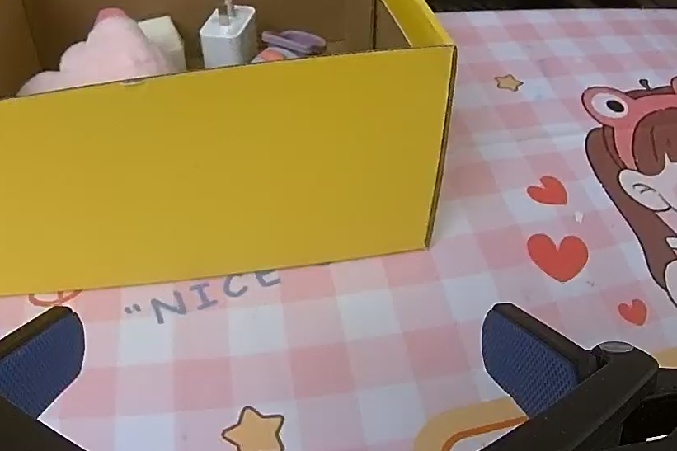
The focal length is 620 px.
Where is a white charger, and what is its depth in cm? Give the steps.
Location: (230, 40)
Endpoints: (200, 34), (256, 29)
Span in the image = sqrt((256 - 200)^2 + (34 - 29)^2) = 56 px
Actual span: about 3.7 cm
Depth = focal length * actual span / span in the image = 620 * 3.7 / 56 = 41.0 cm
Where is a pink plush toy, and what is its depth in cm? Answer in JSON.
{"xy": [115, 52], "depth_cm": 32.0}
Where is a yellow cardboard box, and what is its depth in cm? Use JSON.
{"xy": [312, 160], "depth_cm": 25.4}
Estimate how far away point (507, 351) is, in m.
0.123
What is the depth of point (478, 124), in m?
0.381
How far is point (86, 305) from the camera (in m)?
0.289
